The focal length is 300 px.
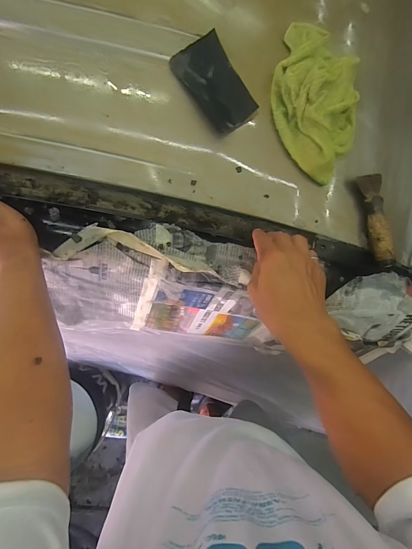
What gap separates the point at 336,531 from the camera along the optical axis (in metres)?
0.250

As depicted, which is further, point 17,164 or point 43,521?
point 17,164

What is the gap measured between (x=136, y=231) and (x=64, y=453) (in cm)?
24.0

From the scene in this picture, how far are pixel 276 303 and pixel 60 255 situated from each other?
0.270 metres

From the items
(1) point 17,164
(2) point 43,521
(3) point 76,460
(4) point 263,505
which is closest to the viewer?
(2) point 43,521

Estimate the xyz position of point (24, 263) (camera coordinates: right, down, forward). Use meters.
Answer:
(-0.195, -0.011, 0.320)

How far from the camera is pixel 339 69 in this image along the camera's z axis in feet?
1.235

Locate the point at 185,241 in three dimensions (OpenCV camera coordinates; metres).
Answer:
(-0.027, -0.043, 0.384)

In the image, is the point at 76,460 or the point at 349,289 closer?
the point at 349,289

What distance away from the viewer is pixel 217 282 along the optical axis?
0.412 metres

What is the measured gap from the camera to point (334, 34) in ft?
1.568

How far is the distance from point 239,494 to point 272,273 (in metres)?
0.230

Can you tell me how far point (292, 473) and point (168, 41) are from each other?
547 mm

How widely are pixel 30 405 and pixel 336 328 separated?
29.3 cm

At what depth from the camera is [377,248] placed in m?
0.451

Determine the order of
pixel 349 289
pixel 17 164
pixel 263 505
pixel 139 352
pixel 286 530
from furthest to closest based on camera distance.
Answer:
pixel 139 352, pixel 349 289, pixel 17 164, pixel 263 505, pixel 286 530

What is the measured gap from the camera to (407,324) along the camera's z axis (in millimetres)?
528

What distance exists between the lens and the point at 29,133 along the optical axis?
1.168 ft

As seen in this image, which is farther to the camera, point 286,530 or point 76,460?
point 76,460

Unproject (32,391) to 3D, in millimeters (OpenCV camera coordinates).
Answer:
(-146, 98, 251)

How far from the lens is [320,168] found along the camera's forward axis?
16.19 inches

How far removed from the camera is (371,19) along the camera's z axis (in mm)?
478

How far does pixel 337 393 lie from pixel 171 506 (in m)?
0.202
